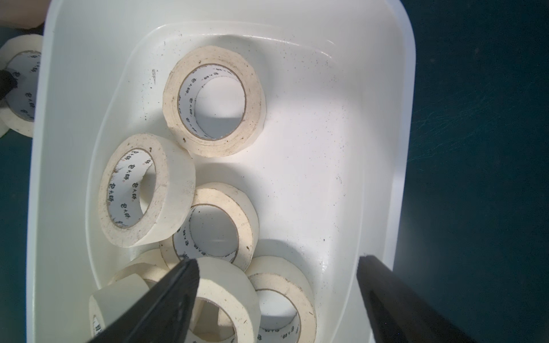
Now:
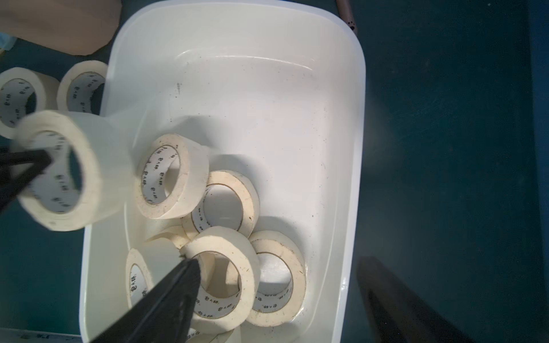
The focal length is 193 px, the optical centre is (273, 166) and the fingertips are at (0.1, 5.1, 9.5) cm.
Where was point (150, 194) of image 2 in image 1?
[120, 213]
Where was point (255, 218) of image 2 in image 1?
[253, 246]
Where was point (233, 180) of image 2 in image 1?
[226, 200]
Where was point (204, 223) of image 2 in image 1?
[191, 248]
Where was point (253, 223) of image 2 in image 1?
[252, 253]
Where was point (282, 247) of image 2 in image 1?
[288, 284]
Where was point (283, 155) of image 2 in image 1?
[289, 165]
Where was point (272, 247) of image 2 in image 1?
[275, 284]
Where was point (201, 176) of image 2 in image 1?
[185, 186]
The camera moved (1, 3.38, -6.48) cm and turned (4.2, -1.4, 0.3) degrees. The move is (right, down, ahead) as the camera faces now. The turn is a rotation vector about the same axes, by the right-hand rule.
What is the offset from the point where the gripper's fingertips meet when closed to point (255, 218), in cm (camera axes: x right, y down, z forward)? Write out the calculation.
Match in image 1: (253, 246)
Lens distortion: small
Without the rotation = (253, 246) rotated by (-4.2, 1.4, -0.3) degrees = (258, 263)
Disparity in y = 263 - 218 = 45 px
Pixels from centre = 263 - 166 = 97 px
Depth = (focal length * move down - pixels from centre * move ahead) / disparity = (193 * 3.38 - 97 * (-6.48)) / 45 = (652.34 - (-628.56)) / 45 = 1280.9 / 45 = 28.5 cm
Right of the camera ≈ -2.6 cm
Down from the camera ≈ 7.1 cm
Offset = (right, down, depth) - fingertips = (-2.6, 7.1, 28.5) - (0.1, 5.1, 9.5) = (-2.7, 2.0, 19.0) cm
Is that point where the fingertips would close? no
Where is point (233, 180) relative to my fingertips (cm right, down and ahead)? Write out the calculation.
Match in image 1: (226, 200)
Lens distortion: small
Without the rotation = (226, 200) rotated by (-4.2, 1.4, -0.3) degrees = (230, 215)
Disparity in y = 215 - 180 = 35 px
Pixels from centre = 215 - 166 = 49 px
Depth = (focal length * move down - pixels from centre * move ahead) / disparity = (193 * 3.38 - 49 * (-6.48)) / 35 = (652.34 - (-317.52)) / 35 = 969.86 / 35 = 27.7 cm
Right of the camera = (x - centre x) * depth / focal length = (233 - 273) * 27.7 / 193 = -5.7 cm
Down from the camera = (y - centre y) * depth / focal length = (180 - 166) * 27.7 / 193 = 2.0 cm
Offset = (right, down, depth) - fingertips = (-5.7, 2.0, 27.7) - (0.1, 5.1, 9.5) = (-5.8, -3.1, 18.2) cm
Is that point where the fingertips would close? no
